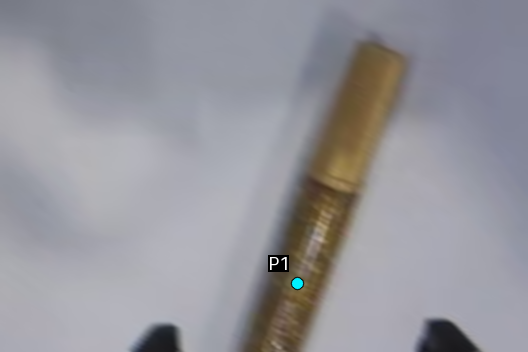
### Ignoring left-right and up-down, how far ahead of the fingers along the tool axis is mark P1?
5.5 cm.

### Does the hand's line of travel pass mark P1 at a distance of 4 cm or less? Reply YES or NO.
YES.

